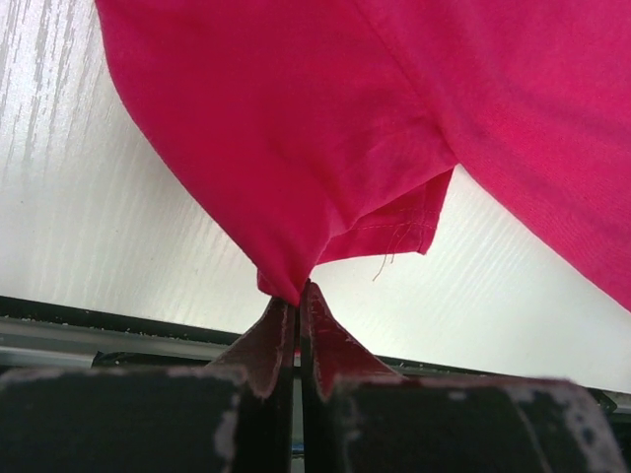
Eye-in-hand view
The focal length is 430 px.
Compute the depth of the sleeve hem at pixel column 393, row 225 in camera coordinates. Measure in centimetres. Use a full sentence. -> The sleeve hem at pixel column 393, row 225 has a depth from the camera of 20.6 cm.
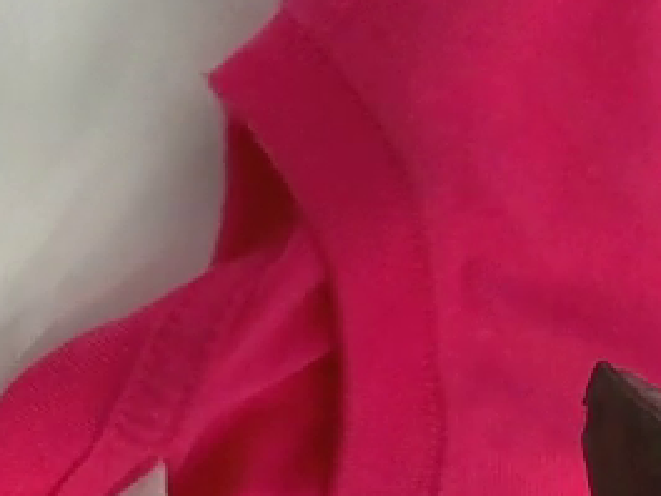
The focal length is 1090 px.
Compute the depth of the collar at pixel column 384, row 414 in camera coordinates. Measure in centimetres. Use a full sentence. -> The collar at pixel column 384, row 414 has a depth from the camera of 19.8 cm.
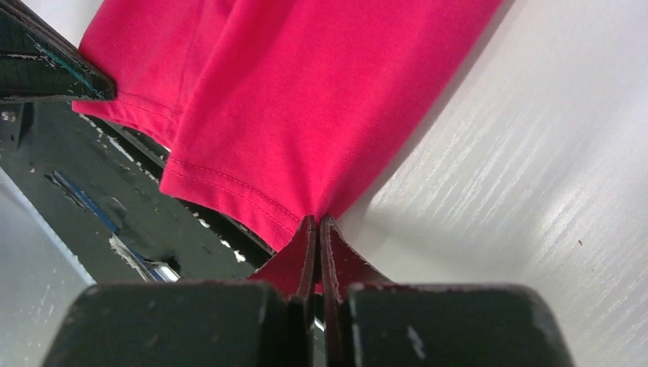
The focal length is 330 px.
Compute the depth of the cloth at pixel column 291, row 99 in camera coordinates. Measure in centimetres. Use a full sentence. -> The cloth at pixel column 291, row 99 has a depth from the camera of 15.7 cm.
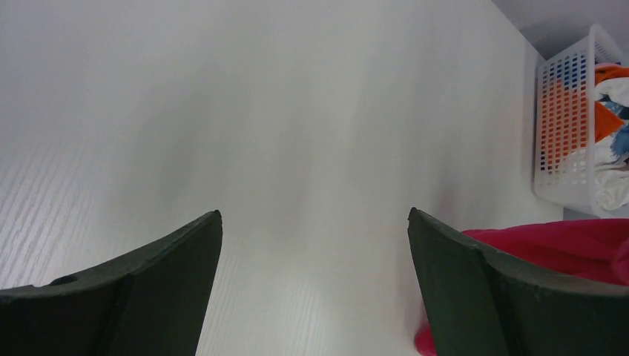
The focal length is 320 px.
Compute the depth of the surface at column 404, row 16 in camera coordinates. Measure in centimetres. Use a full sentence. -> The surface at column 404, row 16 has a depth from the camera of 44.1 cm.
